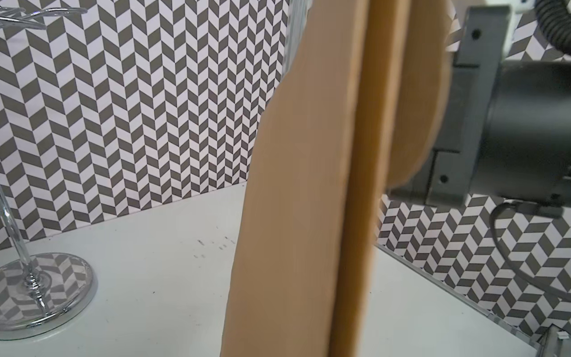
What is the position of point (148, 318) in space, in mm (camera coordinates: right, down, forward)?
(-199, 191, 408)

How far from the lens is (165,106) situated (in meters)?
0.630

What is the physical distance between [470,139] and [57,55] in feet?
1.947

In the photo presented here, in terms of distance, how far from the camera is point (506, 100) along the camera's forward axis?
134mm

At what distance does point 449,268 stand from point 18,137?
2.747ft

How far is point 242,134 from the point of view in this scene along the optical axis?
79.6cm

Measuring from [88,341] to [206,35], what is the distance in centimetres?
55.5

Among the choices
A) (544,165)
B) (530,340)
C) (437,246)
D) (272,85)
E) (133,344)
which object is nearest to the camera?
(544,165)

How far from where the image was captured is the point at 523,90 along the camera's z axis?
0.435ft

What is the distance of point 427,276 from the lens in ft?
2.030

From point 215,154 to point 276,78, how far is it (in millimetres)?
242

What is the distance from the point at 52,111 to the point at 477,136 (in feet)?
2.000

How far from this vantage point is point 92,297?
0.420 meters

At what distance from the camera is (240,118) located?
0.771 meters

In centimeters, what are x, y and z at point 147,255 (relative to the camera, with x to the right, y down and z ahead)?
(-24.7, 13.2, 51.4)

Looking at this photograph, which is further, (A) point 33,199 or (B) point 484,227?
(B) point 484,227

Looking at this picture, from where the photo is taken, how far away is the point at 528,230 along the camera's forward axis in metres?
0.539

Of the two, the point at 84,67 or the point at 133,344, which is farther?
the point at 84,67

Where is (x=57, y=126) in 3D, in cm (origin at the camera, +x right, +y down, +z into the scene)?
(-39.9, -8.3, 51.3)

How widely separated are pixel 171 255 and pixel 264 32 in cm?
51.4

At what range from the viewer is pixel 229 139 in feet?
2.534

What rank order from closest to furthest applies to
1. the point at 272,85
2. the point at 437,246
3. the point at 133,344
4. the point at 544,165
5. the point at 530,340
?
1. the point at 544,165
2. the point at 133,344
3. the point at 530,340
4. the point at 437,246
5. the point at 272,85

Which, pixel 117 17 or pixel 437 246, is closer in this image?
pixel 117 17
